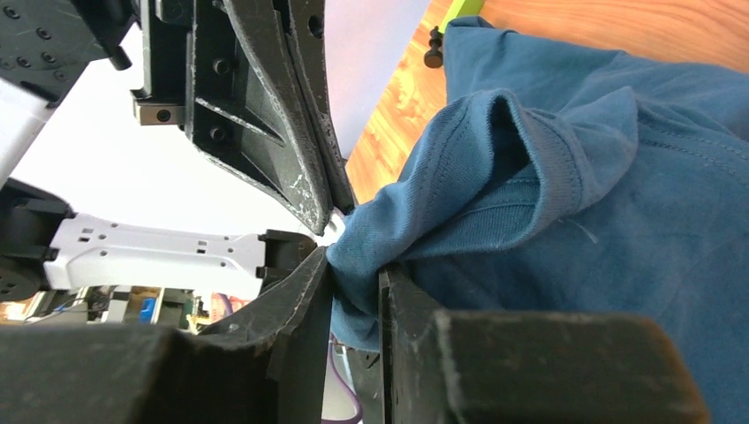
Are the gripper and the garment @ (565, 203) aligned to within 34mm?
No.
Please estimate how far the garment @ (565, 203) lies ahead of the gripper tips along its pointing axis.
0.9cm.
